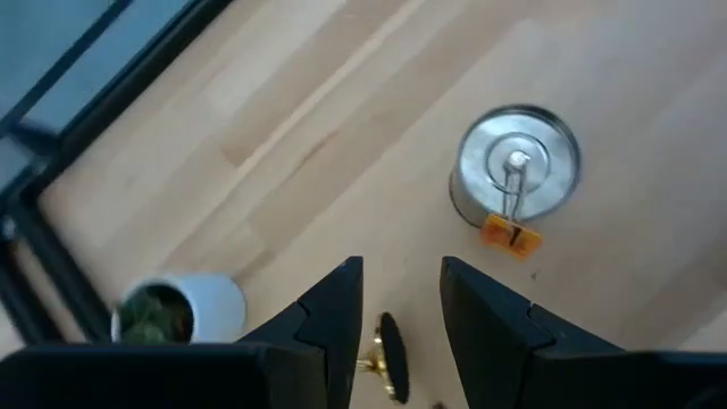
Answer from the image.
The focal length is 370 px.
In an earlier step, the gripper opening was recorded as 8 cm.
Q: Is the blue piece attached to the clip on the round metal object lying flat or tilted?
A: The piece is orange, not blue.
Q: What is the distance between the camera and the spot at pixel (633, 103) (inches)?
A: 12.0 in
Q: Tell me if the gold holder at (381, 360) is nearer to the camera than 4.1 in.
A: No
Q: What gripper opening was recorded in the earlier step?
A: The recorded gripper opening was 8 cm.
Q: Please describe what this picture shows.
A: Two black gripper fingers are positioned above a light wooden surface that holds a round silver metal object with a clip and an orange piece, a gold object with a black disc, and a white pot containing a green plant.
